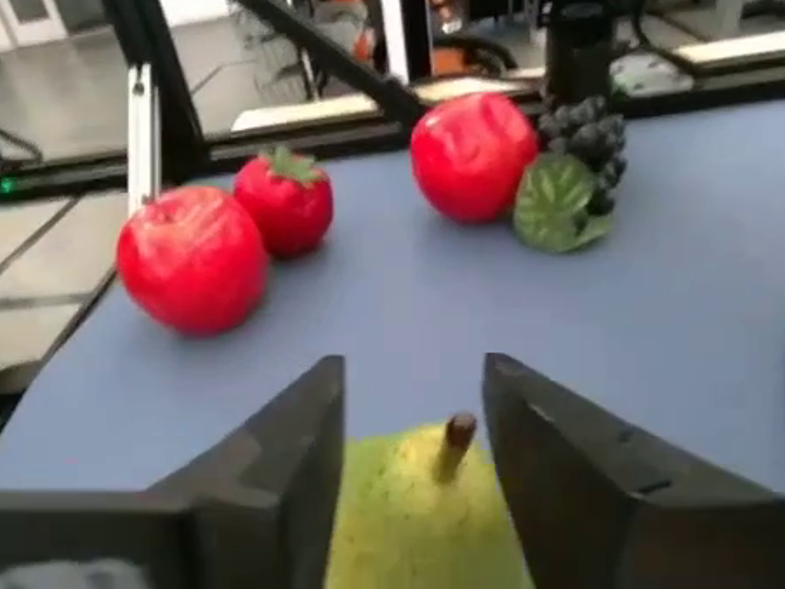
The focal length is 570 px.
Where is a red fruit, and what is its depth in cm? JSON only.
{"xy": [191, 256], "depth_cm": 28.8}
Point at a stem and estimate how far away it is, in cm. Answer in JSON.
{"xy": [462, 423], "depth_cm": 10.4}
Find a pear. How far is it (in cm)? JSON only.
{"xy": [422, 530], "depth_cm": 10.9}
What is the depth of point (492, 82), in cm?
54.8
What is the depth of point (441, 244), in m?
0.362
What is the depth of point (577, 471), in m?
0.069
